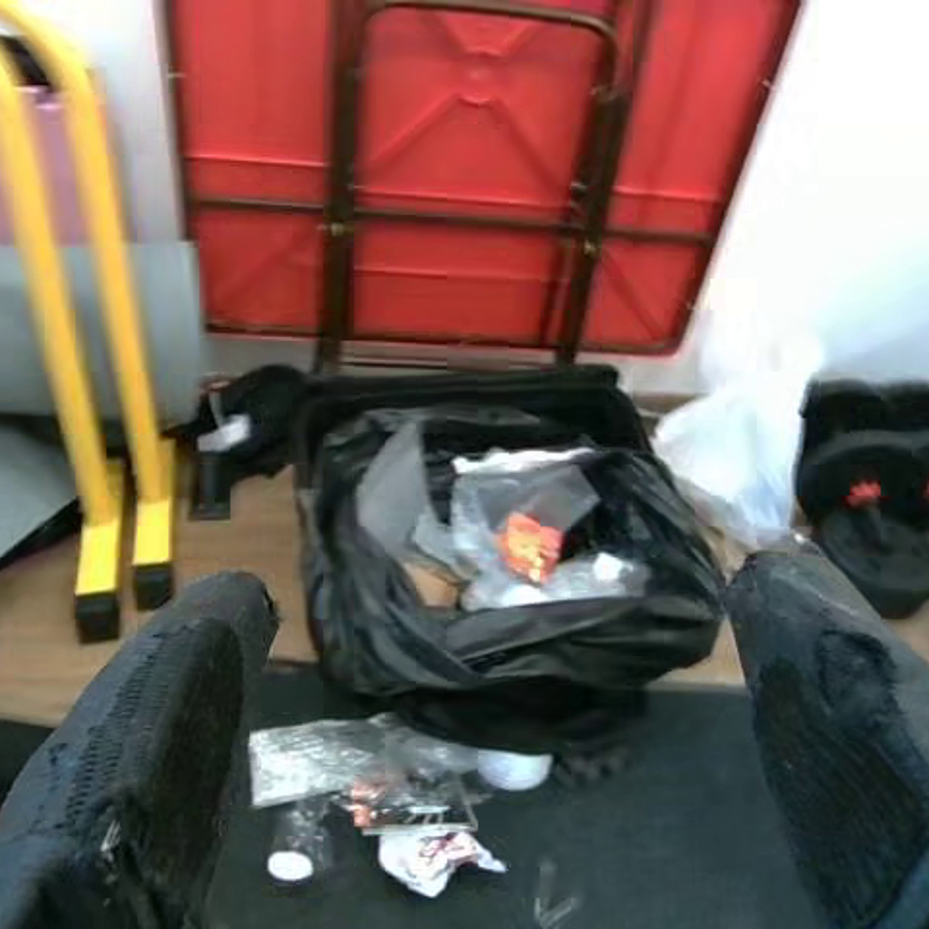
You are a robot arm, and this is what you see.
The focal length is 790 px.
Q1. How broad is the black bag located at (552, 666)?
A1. About 474 mm.

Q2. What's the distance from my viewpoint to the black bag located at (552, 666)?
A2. About 806 mm.

